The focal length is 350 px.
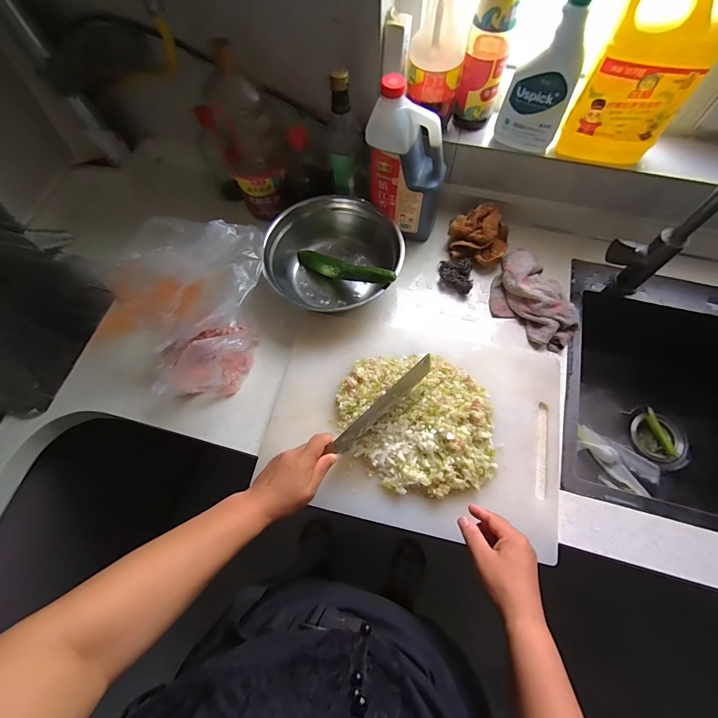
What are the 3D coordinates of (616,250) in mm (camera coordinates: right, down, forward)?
(483, -203, 663)

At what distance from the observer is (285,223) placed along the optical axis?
68.6 cm

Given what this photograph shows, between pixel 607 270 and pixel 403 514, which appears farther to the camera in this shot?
pixel 607 270

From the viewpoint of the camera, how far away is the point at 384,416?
57.9 centimetres

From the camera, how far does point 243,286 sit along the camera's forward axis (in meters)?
0.593

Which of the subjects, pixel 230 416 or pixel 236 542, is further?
pixel 230 416

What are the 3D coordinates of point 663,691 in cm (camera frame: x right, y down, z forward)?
(104.3, 113.9, 121.2)

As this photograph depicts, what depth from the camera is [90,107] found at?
0.779 meters

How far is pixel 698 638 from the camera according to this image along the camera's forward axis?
3.937ft

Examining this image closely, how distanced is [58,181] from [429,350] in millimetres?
961

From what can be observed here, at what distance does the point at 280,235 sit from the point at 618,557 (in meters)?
0.786

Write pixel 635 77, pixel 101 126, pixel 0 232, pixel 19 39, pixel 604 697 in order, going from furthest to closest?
pixel 604 697, pixel 0 232, pixel 101 126, pixel 19 39, pixel 635 77

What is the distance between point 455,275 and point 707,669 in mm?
1569

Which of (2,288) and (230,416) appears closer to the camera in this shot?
(230,416)

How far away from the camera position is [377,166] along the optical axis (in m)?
0.622

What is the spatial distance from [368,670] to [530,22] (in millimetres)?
839

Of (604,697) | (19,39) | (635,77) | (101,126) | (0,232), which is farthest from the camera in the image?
(604,697)

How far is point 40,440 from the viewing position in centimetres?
65.9

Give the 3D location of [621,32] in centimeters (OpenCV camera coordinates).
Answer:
(36.4, -45.3, 49.1)

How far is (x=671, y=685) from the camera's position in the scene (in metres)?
1.220

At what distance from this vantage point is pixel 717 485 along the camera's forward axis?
96.0cm

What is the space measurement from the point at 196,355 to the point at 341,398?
239 mm

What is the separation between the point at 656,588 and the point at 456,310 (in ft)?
4.887
